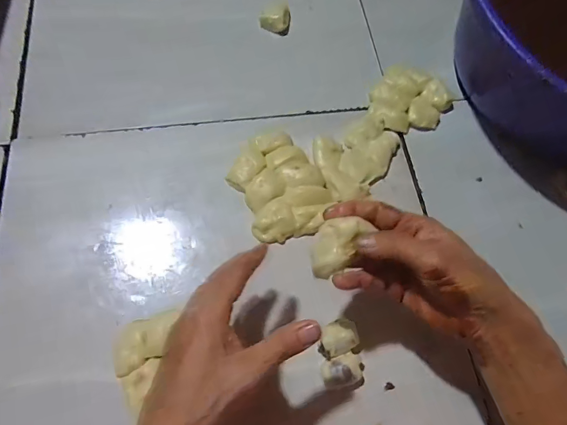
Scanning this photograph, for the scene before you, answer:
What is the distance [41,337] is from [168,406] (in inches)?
9.52

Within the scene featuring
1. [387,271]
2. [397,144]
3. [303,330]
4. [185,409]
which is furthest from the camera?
[397,144]

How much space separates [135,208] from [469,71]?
475 millimetres

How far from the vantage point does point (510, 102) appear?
1.556ft

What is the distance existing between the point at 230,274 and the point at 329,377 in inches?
6.23

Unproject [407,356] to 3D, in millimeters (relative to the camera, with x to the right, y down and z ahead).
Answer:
(131, 152, 392)

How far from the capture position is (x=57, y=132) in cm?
47.2

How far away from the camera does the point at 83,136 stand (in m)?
0.471

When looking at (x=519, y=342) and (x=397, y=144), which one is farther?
(x=397, y=144)

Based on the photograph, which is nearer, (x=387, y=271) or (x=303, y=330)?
(x=303, y=330)

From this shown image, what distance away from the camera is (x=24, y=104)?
489mm

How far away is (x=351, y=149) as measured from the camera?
1.611 ft

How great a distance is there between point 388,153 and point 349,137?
5.5 centimetres

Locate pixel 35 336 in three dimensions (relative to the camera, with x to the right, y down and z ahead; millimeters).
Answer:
(-264, 133, 397)

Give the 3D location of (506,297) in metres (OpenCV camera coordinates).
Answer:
(0.165, 0.063, 0.275)

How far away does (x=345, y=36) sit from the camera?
64.2 centimetres

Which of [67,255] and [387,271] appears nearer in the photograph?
[387,271]

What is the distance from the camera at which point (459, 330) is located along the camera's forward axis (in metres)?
0.290

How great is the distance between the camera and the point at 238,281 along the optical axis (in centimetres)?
29.7

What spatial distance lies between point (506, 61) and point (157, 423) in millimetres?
523

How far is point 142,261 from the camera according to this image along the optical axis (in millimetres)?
463

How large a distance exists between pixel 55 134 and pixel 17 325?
9.16 inches

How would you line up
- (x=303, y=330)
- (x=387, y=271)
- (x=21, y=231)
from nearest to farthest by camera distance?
(x=303, y=330) → (x=387, y=271) → (x=21, y=231)
